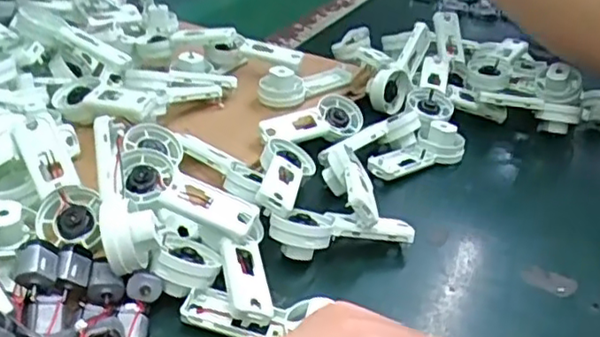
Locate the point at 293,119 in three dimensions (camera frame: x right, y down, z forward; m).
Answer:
(-0.005, -0.037, 0.488)

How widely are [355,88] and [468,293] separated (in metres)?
0.235

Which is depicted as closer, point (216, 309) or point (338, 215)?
point (216, 309)

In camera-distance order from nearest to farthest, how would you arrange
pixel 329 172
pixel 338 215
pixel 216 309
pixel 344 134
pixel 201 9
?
pixel 216 309, pixel 338 215, pixel 329 172, pixel 344 134, pixel 201 9

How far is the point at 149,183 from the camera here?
37.9 centimetres

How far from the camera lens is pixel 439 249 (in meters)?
0.423

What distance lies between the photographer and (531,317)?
1.245ft

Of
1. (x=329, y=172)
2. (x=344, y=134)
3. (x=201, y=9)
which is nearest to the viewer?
(x=329, y=172)

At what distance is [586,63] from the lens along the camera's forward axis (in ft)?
2.102

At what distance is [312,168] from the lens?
1.488 feet

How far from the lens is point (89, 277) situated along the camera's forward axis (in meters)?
0.337

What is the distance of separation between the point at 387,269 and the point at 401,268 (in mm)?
10

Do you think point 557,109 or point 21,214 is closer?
point 21,214

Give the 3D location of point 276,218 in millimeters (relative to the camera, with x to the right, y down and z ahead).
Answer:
(-14, 31, 386)

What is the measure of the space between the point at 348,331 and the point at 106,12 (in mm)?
524

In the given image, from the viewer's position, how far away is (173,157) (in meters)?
0.436

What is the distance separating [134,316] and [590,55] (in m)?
0.509

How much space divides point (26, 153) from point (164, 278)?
11.3 centimetres

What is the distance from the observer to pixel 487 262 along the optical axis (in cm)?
41.8

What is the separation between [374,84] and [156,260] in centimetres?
27.8

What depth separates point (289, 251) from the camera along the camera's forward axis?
390mm

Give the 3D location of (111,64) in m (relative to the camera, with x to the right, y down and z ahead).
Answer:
(-0.149, -0.082, 0.502)

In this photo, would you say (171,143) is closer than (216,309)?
No
